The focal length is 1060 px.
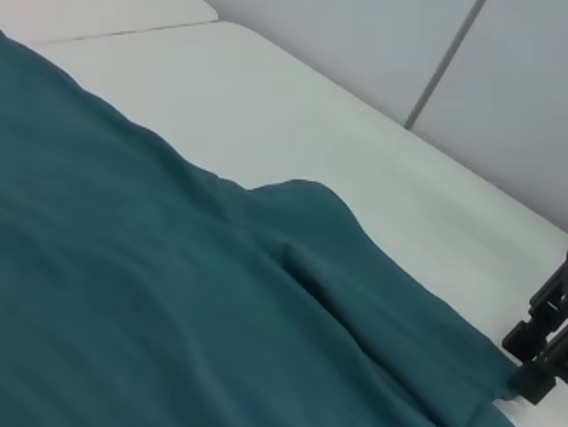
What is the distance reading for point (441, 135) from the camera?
849 millimetres

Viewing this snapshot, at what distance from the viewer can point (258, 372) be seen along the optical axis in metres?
0.462

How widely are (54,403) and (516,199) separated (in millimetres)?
527

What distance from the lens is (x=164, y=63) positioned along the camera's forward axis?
2.393 feet

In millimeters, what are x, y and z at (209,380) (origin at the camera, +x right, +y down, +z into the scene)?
(-30, 68, 438)

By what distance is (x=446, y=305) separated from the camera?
59.1 centimetres

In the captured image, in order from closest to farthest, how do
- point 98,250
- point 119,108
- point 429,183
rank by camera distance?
point 98,250 → point 119,108 → point 429,183

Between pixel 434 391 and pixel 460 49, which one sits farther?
pixel 460 49

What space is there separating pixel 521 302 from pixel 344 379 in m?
0.217

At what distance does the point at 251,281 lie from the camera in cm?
52.2

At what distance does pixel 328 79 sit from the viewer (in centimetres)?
86.7

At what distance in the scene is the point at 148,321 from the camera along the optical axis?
17.97 inches

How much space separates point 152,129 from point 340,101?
9.55 inches

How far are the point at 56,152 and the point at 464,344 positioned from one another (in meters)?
0.235

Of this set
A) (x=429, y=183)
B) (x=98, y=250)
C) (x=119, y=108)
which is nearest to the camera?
(x=98, y=250)

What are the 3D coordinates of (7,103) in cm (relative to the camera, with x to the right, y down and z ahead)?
(-14.6, -5.8, 56.7)

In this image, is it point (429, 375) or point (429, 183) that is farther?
point (429, 183)

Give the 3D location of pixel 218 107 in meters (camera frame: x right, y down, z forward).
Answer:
(-0.044, -0.071, 0.708)

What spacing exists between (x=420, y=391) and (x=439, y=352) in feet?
0.151

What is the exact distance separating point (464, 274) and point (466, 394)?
0.528ft

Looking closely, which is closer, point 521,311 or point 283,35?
point 521,311

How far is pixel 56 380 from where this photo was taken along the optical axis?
39.9cm

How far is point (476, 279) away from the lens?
66.5 cm
